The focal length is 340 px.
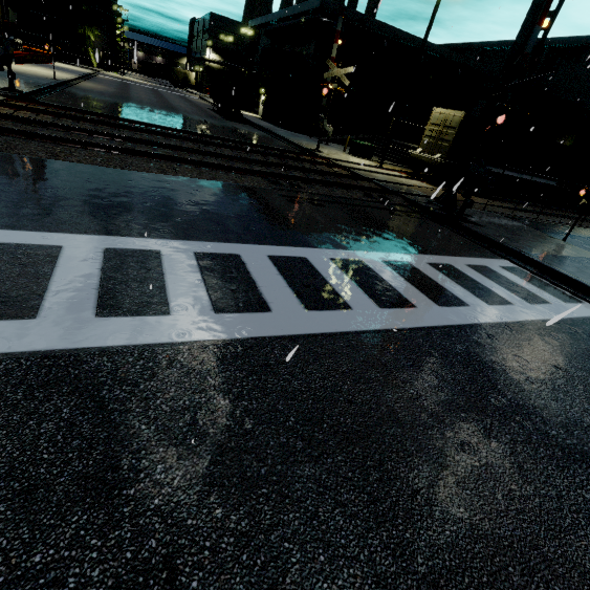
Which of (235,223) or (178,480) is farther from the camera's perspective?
(235,223)

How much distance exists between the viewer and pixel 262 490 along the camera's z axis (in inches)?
105

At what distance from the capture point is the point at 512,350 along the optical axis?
562cm

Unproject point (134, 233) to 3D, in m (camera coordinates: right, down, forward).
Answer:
(-2.90, -1.12, 5.89)

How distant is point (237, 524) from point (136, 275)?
11.7ft

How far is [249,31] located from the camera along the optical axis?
150 ft

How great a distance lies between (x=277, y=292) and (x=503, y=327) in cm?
421

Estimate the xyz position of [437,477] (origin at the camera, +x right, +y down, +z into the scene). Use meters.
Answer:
(1.29, 1.65, 3.19)

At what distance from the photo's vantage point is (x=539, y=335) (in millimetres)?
6339

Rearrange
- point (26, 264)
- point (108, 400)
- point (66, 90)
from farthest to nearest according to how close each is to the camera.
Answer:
point (66, 90), point (26, 264), point (108, 400)

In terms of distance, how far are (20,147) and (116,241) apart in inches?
229

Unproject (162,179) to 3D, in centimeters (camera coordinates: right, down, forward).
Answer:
(-372, -325, 913)

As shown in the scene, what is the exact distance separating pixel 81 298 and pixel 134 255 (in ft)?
4.53

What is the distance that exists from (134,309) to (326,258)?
4.09 meters

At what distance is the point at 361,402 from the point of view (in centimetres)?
374

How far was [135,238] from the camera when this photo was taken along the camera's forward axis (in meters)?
5.72

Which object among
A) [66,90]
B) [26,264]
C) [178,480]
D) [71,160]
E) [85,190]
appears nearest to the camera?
[178,480]

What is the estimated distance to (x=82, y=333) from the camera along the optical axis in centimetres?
354

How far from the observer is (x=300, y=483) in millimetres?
2792

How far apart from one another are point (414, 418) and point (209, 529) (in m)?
2.36

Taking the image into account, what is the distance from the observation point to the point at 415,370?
449cm

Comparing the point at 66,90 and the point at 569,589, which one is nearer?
the point at 569,589

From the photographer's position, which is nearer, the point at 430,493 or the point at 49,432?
the point at 49,432
